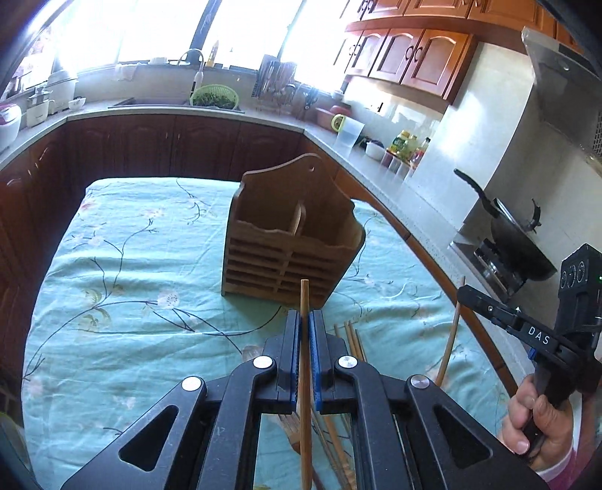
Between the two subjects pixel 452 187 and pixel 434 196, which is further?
pixel 434 196

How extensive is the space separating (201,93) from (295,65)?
0.689 m

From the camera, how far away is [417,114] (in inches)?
50.11

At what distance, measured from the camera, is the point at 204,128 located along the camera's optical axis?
1114 millimetres

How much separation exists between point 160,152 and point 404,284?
143.1 cm

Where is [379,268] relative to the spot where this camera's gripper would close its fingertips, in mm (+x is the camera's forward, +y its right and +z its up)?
(331, 154, 14)

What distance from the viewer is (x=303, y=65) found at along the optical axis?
4.131 feet

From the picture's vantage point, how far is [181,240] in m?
0.330

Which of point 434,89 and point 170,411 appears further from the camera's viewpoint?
point 434,89

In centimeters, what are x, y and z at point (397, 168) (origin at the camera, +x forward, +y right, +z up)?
(141.3, 63.5, 61.1)

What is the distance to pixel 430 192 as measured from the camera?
1140 millimetres

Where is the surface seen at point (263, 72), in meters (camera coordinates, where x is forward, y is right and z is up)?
(1.210, -0.282, 1.278)

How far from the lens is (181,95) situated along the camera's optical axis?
1.126 metres

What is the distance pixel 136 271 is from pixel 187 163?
1208mm

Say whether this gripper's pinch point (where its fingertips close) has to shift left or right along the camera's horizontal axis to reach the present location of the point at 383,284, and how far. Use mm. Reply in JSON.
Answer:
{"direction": "right", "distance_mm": 152}

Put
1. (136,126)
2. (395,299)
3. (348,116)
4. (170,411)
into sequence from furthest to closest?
(348,116) > (136,126) > (395,299) > (170,411)

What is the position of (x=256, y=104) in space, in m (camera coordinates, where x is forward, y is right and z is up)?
(1.367, -0.344, 1.091)

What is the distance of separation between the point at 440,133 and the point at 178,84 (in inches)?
67.51

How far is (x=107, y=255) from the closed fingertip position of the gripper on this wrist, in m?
0.320

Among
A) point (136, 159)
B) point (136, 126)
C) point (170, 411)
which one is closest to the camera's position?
point (170, 411)

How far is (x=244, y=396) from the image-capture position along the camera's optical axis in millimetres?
62

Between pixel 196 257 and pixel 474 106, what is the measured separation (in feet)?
4.724

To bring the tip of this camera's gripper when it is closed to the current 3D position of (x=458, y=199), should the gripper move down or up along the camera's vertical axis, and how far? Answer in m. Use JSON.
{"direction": "up", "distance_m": 0.329}

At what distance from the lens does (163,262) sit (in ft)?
0.942

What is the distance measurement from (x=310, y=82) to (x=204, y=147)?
93.5 cm

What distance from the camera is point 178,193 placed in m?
0.425

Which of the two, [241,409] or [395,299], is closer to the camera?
[241,409]
